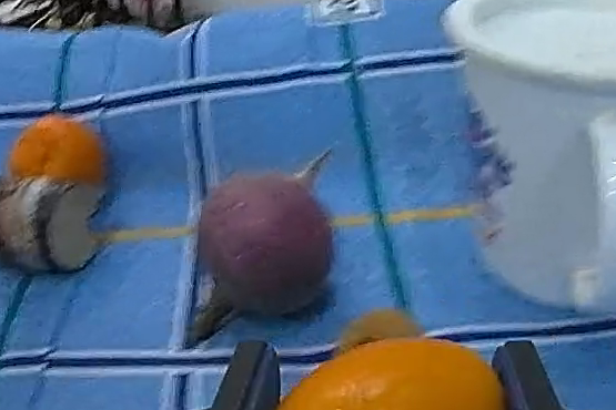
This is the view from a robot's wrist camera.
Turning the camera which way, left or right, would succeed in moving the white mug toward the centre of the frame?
right
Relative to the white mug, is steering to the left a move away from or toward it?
away from
